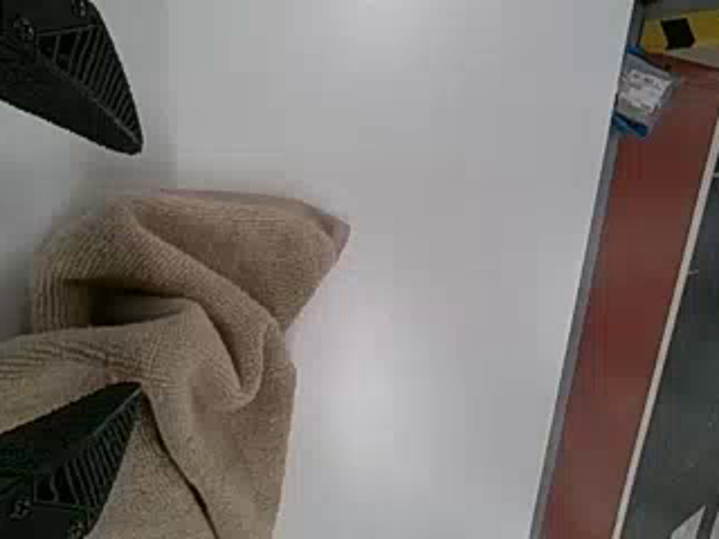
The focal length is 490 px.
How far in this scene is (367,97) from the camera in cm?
27.9

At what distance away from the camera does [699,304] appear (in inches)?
113.53

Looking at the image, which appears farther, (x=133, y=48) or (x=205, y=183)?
(x=205, y=183)

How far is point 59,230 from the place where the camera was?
20.1 cm

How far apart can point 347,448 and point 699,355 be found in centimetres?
347.6

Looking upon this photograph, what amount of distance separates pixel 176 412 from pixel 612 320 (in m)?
2.433

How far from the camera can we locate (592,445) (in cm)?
252.7

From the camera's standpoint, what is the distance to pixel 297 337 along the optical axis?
29.3 centimetres

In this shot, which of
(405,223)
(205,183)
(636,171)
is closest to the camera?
(205,183)

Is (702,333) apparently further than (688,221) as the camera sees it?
Yes

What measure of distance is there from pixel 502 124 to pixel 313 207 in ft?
0.533

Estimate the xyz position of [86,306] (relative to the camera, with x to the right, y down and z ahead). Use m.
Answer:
(-0.120, 0.016, 0.206)

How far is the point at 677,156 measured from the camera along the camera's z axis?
2.270 metres

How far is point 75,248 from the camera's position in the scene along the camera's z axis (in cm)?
19.5

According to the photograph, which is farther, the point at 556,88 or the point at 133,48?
the point at 556,88

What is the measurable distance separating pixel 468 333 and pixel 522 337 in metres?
0.074

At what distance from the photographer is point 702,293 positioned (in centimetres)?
287.5

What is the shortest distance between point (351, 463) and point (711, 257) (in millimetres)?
3158

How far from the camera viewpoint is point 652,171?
7.118 ft

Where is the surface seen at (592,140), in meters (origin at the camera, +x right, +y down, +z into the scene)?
(0.195, -0.109, 0.420)

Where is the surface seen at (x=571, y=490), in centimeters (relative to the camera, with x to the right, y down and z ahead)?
(107.7, 112.9, 253.5)

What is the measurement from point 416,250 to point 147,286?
0.181 metres

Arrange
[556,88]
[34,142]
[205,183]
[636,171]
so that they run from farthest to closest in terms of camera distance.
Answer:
[636,171] → [556,88] → [205,183] → [34,142]
